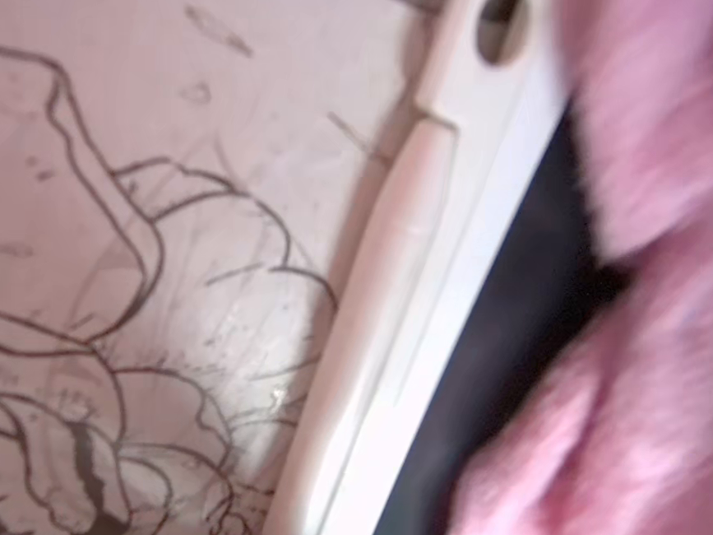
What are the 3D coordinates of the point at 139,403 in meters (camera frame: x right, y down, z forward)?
(-0.027, 0.016, 0.064)

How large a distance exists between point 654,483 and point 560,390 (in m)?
0.019

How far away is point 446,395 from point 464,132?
0.125 feet

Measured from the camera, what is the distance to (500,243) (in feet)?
0.254

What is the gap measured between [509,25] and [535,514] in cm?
7.5

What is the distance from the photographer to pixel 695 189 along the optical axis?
0.242 ft

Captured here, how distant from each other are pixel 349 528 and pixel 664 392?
0.164 feet

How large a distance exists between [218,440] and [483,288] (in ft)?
0.136

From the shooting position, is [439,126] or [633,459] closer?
[439,126]

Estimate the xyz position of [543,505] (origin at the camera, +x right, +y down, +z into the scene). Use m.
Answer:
(0.031, 0.039, 0.101)

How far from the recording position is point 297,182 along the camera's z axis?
62mm

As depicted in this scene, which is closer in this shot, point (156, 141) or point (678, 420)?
point (156, 141)

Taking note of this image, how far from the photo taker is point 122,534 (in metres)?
0.071

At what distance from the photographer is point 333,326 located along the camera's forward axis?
0.074 metres

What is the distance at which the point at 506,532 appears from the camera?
9.9cm

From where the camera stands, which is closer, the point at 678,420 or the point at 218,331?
the point at 218,331

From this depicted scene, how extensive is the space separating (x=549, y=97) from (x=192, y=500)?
6.7 centimetres

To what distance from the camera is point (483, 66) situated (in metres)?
0.065

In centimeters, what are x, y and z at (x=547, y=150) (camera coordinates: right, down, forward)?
(2.2, -1.3, 7.3)

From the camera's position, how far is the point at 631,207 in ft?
0.249

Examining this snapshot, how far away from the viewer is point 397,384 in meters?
0.080
